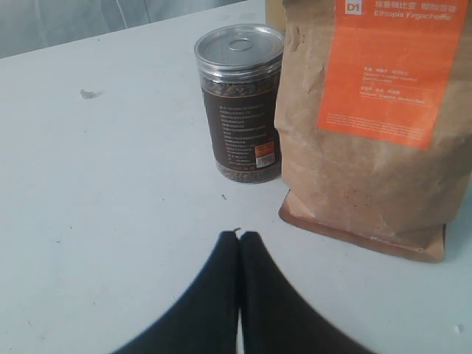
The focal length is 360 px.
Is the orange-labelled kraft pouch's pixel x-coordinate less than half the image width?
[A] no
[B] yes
[A]
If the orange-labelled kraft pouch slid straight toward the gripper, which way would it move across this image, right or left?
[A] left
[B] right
[A]
